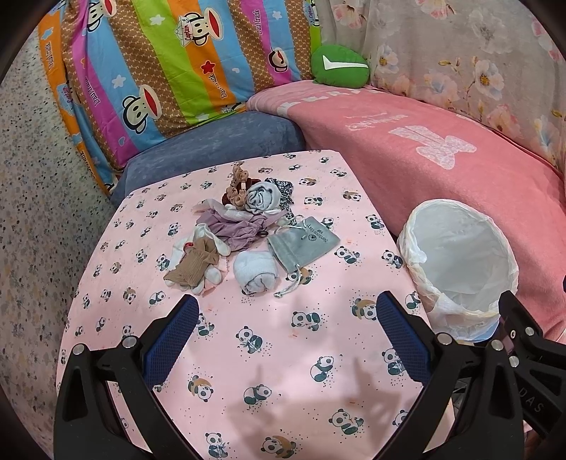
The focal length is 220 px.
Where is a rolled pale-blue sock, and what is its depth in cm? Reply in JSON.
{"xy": [255, 271], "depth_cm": 26.0}
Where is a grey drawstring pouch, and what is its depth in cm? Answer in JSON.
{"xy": [303, 247], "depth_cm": 32.0}
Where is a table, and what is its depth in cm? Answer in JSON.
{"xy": [276, 400], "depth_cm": 18.3}
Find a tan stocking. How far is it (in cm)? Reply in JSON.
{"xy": [193, 266], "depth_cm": 28.3}
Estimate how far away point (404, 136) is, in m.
0.474
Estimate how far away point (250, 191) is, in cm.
32.9
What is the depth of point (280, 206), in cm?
39.6
